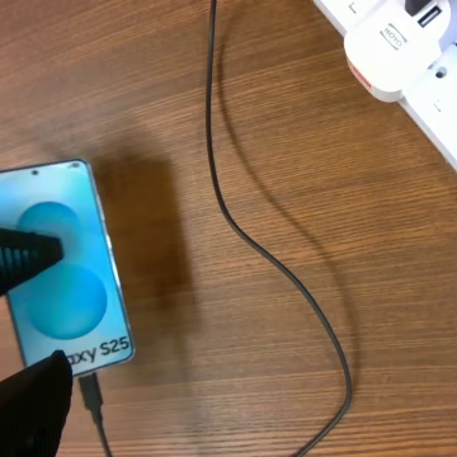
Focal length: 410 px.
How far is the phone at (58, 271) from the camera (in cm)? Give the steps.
Actual size ≈ 14.3 cm
Edges: (32, 166), (84, 372)
Size in pixels = √((84 - 32)² + (372 - 166)²) = 212 px
Depth = focal length · actual size / size in pixels = 410 · 14.3 / 212 = 27.7 cm
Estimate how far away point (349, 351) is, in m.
0.310
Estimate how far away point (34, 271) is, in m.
0.264
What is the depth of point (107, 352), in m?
0.282
